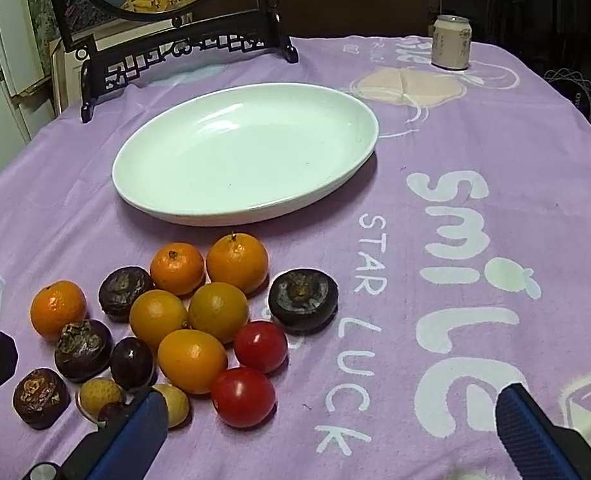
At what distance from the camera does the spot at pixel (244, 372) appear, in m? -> 0.186m
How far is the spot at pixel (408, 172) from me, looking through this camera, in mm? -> 348mm
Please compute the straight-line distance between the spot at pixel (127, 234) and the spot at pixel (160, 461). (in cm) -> 20.5cm
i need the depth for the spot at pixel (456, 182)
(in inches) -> 12.9in
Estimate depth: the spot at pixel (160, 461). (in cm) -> 17.1cm
